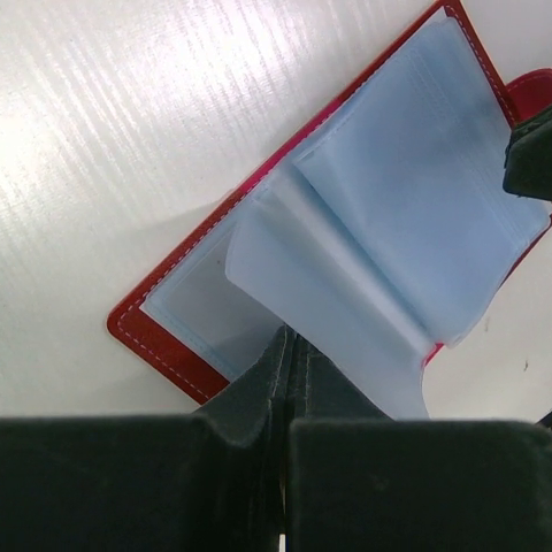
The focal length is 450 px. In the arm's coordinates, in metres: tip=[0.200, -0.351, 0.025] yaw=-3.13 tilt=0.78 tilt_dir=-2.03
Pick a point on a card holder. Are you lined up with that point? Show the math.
Card holder: pixel (199, 327)
Where the gripper would land, going straight down: (290, 329)
Gap right in the image ≈ -0.031 m
Gap up in the image ≈ 0.005 m
Image right, in the arm's axes = (cos(yaw), sin(yaw)) = (cos(-3.13), sin(-3.13)) = (-1.000, -0.012)
Image up, in the arm's axes = (-sin(yaw), cos(yaw)) = (0.012, -1.000)
Move = gap right · image right + gap up · image up = -0.031 · (-1.000, -0.012) + 0.005 · (0.012, -1.000) = (0.031, -0.005) m
Target = tip + move = (0.200, -0.351) + (0.031, -0.005) = (0.231, -0.356) m
Length of the move = √(0.031² + (-0.005)²) = 0.031 m
Lined up (within 0.02 m)? 0.031 ≥ 0.02, so no
